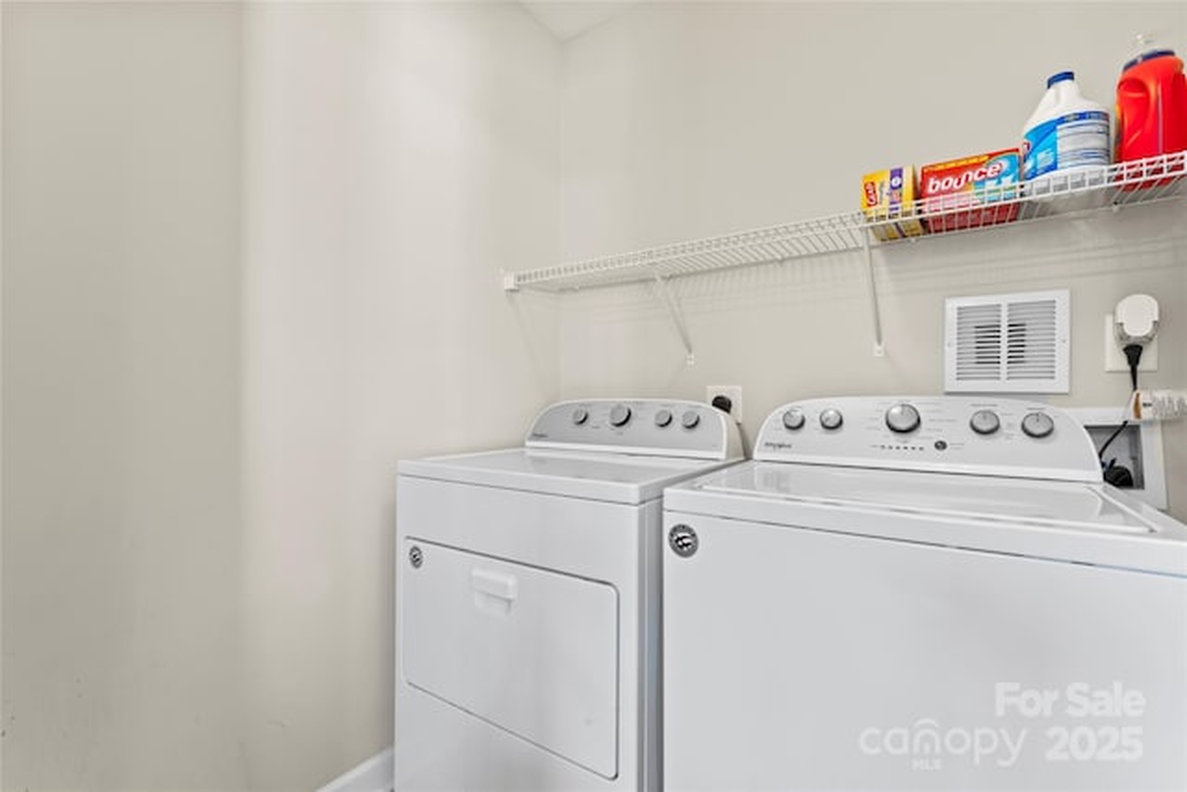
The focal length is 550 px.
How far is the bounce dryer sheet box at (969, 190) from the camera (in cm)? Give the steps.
Edges: (918, 197), (1021, 179)
True size ≈ 22.5 cm
Size in the image = √((1021 - 918)² + (197 - 179)²) = 105 px
Depth = focal length × true size / size in the image = 550 × 22.5 / 105 = 117.9 cm
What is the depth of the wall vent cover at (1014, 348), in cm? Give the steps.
Edges: (943, 341), (1070, 341)
True size ≈ 30.4 cm
Size in the image = 1070 - 943 = 127 px
Depth = focal length × true size / size in the image = 550 × 30.4 / 127 = 131.7 cm
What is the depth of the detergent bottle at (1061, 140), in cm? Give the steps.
Edges: (1068, 69), (1068, 190)
True size ≈ 23.8 cm
Size in the image = 190 - 69 = 121 px
Depth = focal length × true size / size in the image = 550 × 23.8 / 121 = 108.2 cm
